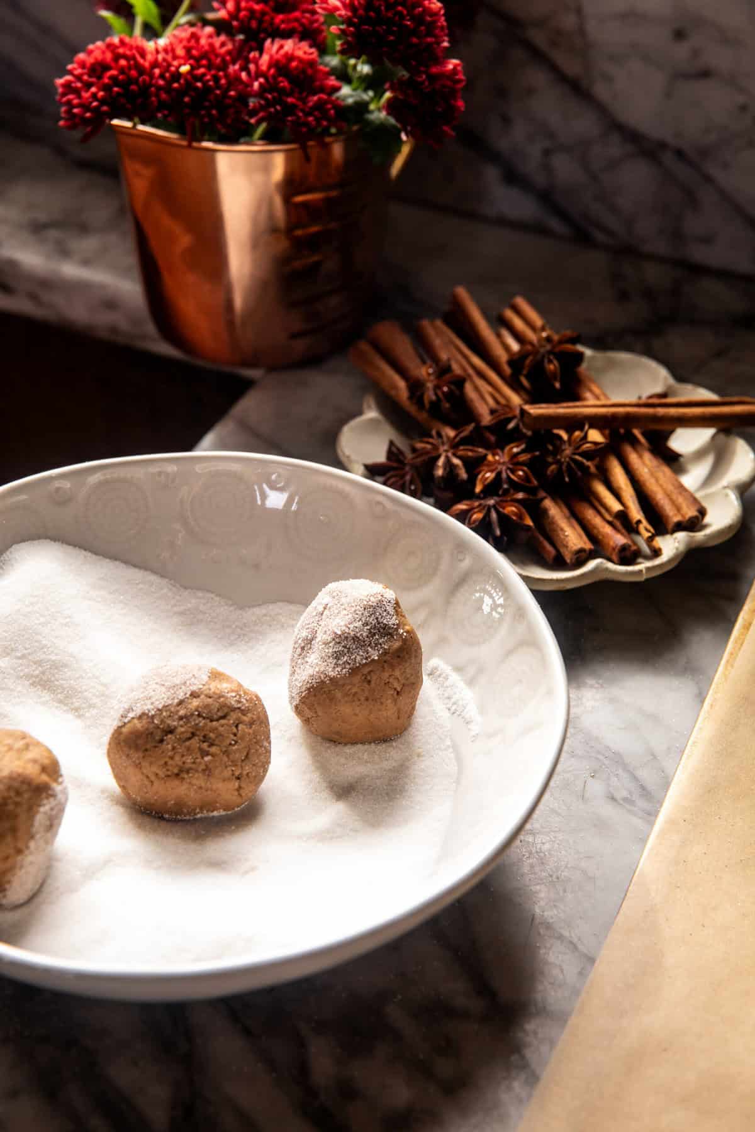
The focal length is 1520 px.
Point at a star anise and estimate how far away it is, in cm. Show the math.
Position in the image: (495, 517)
Edges: (448, 512), (532, 522)
Apparent size = sqrt((532 - 448)^2 + (522 - 512)^2) = 85 px
Real size: about 2.7 cm
Distance from the camera = focal length * real size / apparent size = 1520 * 2.7 / 85 = 48.3 cm
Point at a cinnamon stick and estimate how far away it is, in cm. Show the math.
Position in the image: (630, 500)
Edges: (604, 453), (657, 557)
Apparent size = sqrt((657 - 604)^2 + (557 - 453)^2) = 117 px
Real size: about 3.8 cm
Distance from the camera = focal length * real size / apparent size = 1520 * 3.8 / 117 = 49.4 cm
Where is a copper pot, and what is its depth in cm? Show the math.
Position in the image: (253, 241)
Edges: (130, 203), (372, 280)
Apparent size = sqrt((372 - 130)^2 + (280 - 203)^2) = 254 px
Real size: about 9.0 cm
Distance from the camera = focal length * real size / apparent size = 1520 * 9.0 / 254 = 53.9 cm
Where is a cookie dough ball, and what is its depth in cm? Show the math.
Position in the image: (355, 665)
Edges: (355, 741), (357, 580)
Apparent size = sqrt((357 - 355)^2 + (741 - 580)^2) = 161 px
Real size: about 4.4 cm
Distance from the camera = focal length * real size / apparent size = 1520 * 4.4 / 161 = 41.5 cm
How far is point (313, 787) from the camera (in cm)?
41.2
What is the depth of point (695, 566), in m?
0.505
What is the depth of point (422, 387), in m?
0.533
